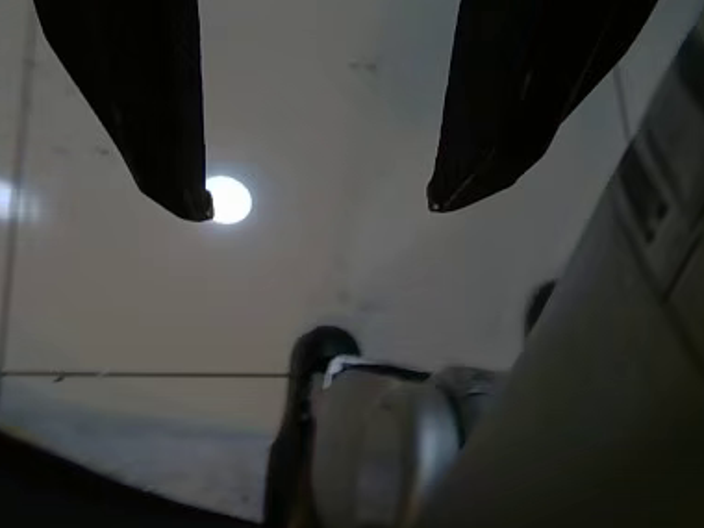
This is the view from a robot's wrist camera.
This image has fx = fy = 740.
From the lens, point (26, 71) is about 0.636 meters away.
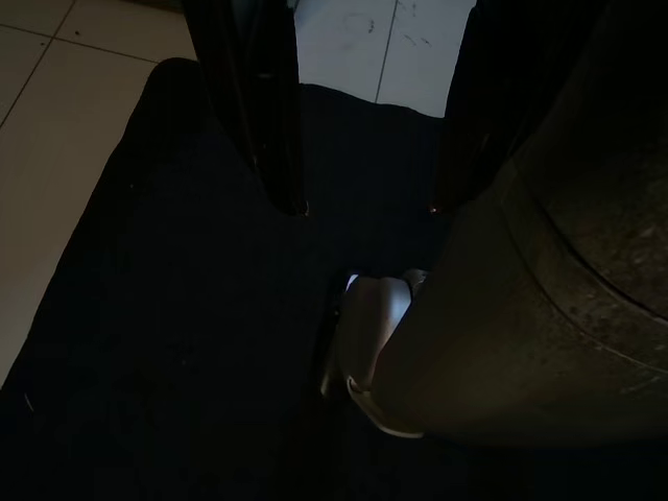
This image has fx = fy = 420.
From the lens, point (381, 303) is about 0.323 meters away.
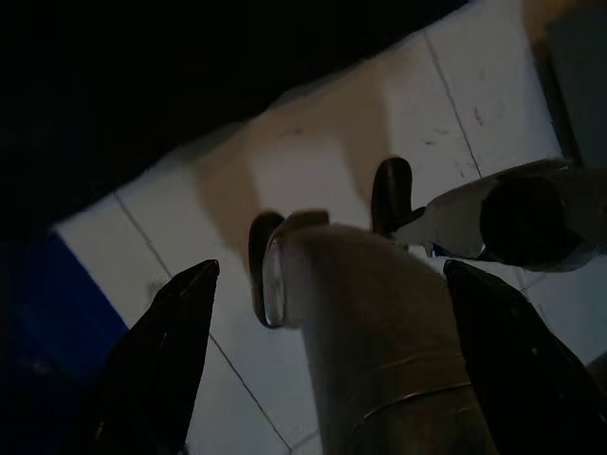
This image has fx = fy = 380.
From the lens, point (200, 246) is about 0.603 meters away.
